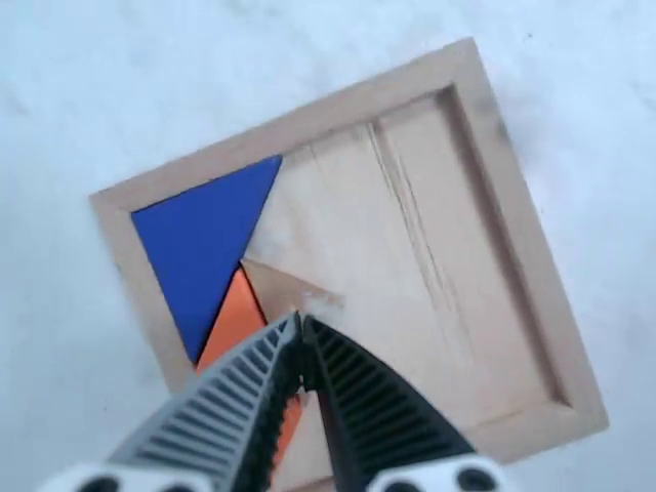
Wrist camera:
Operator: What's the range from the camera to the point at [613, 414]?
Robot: I'd say 15.2 centimeters.
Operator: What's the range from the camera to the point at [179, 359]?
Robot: I'd say 15.8 centimeters.
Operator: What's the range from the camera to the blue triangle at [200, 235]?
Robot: I'd say 15.3 centimeters.
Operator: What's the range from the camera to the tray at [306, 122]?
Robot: I'd say 15.2 centimeters.
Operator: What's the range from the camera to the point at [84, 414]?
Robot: I'd say 16.0 centimeters.
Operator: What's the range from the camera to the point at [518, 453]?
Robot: I'd say 15.3 centimeters.
